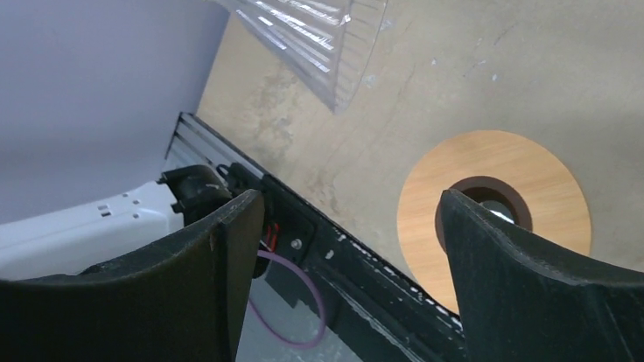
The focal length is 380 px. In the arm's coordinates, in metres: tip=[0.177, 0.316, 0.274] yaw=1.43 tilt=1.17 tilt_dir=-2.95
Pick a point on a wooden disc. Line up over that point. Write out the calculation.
Wooden disc: at (486, 154)
Spot straight below the gripper: (522, 208)
Error right in the picture ≈ 0.015 m, after correcting for the viewing angle (in raw pixels, the point is left of the landing spot)
Error up in the picture ≈ 0.031 m
Picture right, in the arm's axes = (cos(yaw), sin(yaw)) = (cos(1.43), sin(1.43)) = (0.140, 0.990)
Picture up, in the arm's axes = (-sin(yaw), cos(yaw)) = (-0.990, 0.140)
Move = error right × picture right + error up × picture up = 0.015 × (0.140, 0.990) + 0.031 × (-0.990, 0.140) = (-0.029, 0.019) m
Goal = tip + move = (0.177, 0.316) + (-0.029, 0.019) = (0.148, 0.335) m
Distance to move = √((-0.029)² + 0.019²) = 0.035 m
Lined up already (within 0.02 m)? 0.035 ≥ 0.02, so no
